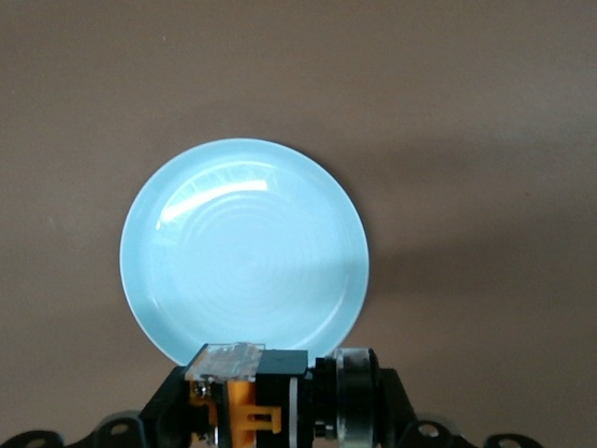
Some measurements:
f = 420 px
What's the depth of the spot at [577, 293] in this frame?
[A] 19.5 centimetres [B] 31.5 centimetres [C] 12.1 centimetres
B
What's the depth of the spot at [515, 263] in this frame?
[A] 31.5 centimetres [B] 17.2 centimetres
A
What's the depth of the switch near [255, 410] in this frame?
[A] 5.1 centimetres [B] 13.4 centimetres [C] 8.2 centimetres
B
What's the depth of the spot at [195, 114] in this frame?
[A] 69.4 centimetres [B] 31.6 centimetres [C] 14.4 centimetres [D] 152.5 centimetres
B
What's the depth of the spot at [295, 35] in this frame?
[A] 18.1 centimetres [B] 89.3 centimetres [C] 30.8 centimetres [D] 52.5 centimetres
C
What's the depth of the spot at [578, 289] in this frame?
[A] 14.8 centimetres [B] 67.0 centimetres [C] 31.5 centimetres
C
